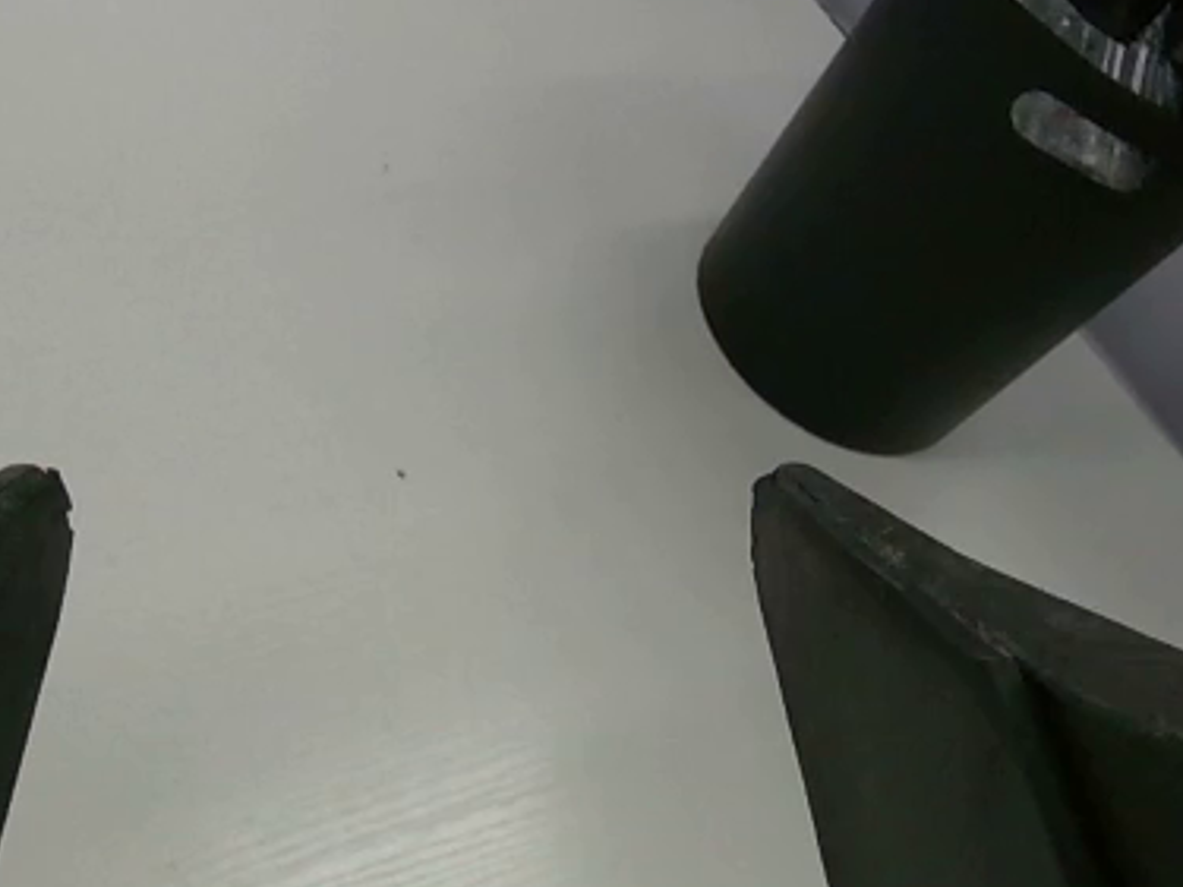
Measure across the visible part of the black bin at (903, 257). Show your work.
Physical span ≈ 16.8 cm
Opposite edges: (834, 63), (1089, 318)
Span in the image = √((1089 - 834)² + (318 - 63)²) = 361 px
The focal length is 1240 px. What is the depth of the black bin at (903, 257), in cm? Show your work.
Depth = focal length · physical span / span in the image = 1240 · 16.8 / 361 = 57.7 cm
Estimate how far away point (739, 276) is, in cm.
65.7
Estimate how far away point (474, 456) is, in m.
0.57
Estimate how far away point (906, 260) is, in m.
0.57
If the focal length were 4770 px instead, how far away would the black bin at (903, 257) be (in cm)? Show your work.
Depth = focal length · physical span / span in the image = 4770 · 16.8 / 361 = 222.0 cm
